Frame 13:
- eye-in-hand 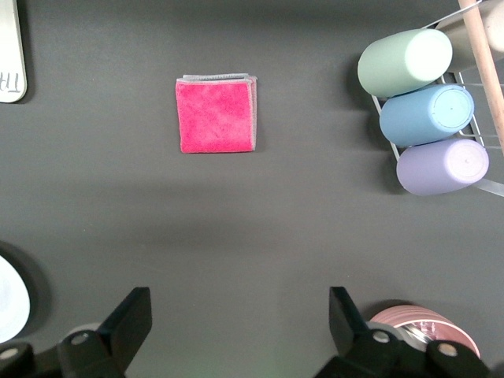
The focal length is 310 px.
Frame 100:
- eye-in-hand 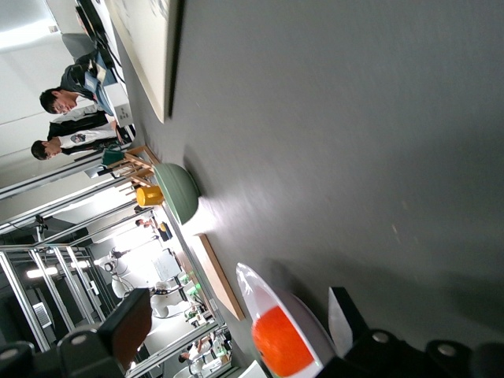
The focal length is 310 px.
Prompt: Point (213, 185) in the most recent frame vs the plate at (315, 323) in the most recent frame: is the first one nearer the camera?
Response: no

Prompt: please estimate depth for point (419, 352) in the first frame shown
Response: As far as I can tell, point (419, 352) in the first frame shown is 4.1 in from the camera.

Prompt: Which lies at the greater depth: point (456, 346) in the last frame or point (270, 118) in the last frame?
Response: Comparing how far point (456, 346) in the last frame and point (270, 118) in the last frame are from the camera, the farther is point (270, 118) in the last frame.

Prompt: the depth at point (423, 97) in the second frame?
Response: The distance between the lens and point (423, 97) in the second frame is 4.4 in.

